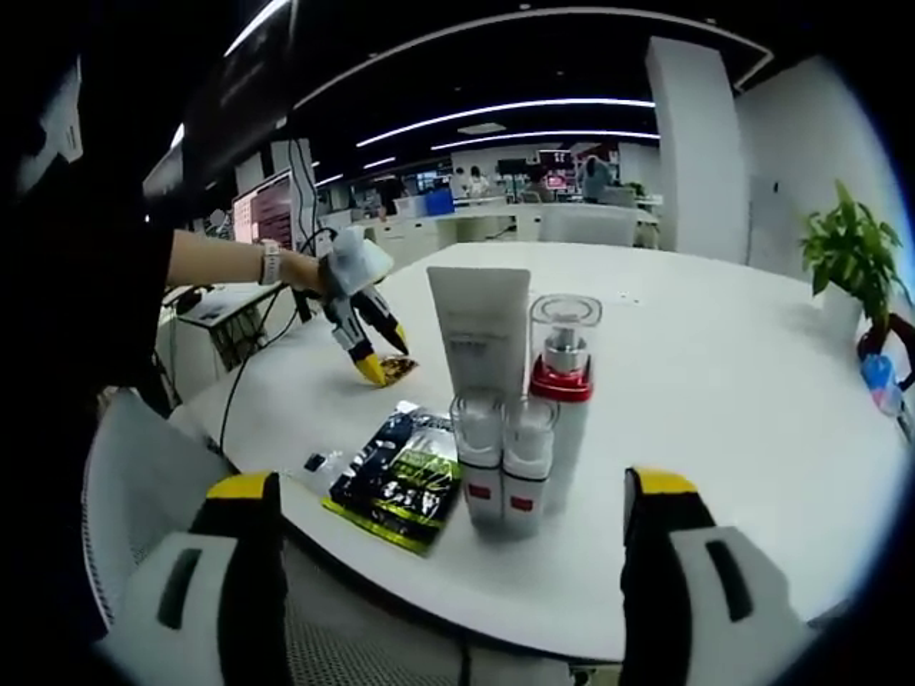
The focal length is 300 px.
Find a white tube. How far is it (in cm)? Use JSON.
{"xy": [481, 332], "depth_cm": 16.6}
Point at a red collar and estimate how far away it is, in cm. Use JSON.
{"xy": [561, 386], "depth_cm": 15.3}
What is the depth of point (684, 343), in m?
0.373
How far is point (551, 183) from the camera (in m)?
4.059
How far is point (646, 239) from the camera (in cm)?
210.8
